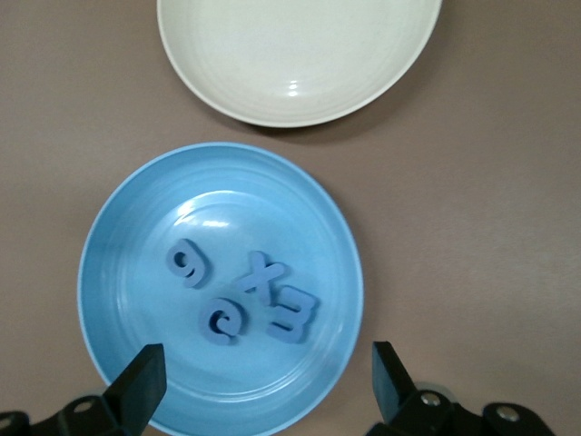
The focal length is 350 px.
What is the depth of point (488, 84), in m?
0.239
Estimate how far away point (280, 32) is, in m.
0.263
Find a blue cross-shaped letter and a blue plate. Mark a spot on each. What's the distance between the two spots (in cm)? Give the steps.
Blue cross-shaped letter: at (259, 279), depth ≈ 24.9 cm
Blue plate: at (221, 258), depth ≈ 25.6 cm
Gap in the image plane ≈ 3.2 cm
Depth gap = 25.6 - 24.9 = 0.7 cm
Straight-line distance = sqrt(gap in the image plane^2 + depth gap^2) = sqrt(3.2^2 + 0.7^2) = 3.3 cm
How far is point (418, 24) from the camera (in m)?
0.235
